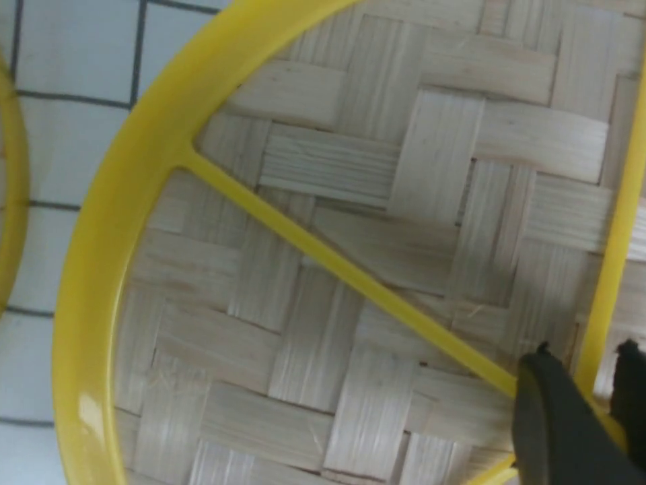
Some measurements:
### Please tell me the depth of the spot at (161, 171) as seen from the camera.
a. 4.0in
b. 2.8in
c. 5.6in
c

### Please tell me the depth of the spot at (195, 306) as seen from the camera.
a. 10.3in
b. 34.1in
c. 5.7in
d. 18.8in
c

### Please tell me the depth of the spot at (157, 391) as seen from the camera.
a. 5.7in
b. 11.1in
a

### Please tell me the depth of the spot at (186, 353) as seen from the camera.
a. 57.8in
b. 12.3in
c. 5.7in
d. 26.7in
c

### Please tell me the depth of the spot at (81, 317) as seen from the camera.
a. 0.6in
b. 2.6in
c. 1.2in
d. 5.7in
d

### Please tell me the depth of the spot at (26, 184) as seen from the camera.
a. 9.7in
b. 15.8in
a

